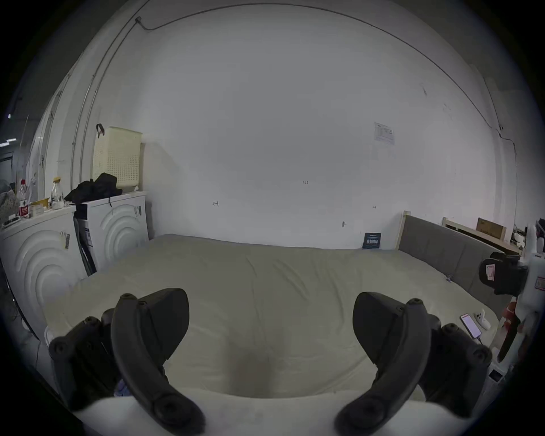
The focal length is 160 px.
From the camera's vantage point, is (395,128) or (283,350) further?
(395,128)

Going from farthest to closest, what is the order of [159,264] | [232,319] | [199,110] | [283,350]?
1. [199,110]
2. [159,264]
3. [232,319]
4. [283,350]

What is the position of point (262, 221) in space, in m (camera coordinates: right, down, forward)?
(-0.072, 0.021, 1.170)

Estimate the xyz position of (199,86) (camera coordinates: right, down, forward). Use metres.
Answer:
(-0.601, -1.077, 0.930)

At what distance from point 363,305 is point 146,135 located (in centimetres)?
169.4

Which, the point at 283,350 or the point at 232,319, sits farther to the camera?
the point at 232,319

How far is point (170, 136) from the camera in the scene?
1.027 meters

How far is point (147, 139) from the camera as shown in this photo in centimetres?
102.0

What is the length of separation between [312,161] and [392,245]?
1066 mm

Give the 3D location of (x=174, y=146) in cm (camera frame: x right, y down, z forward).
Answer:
(-78.8, -57.3, 104.8)

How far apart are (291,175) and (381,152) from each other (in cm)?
79.5

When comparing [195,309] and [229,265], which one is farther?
[229,265]

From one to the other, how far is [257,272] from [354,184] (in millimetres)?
951

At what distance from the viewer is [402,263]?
0.842 metres

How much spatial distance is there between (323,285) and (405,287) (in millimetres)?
454

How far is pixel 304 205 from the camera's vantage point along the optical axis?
1147 mm

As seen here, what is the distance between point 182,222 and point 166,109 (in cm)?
100.2

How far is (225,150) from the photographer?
106.2 centimetres

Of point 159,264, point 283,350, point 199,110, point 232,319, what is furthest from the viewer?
point 199,110

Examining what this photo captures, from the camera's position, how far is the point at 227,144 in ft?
3.452

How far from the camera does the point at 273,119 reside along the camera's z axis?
3.317ft

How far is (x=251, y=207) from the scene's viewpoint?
114.9cm

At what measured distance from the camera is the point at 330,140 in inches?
41.24
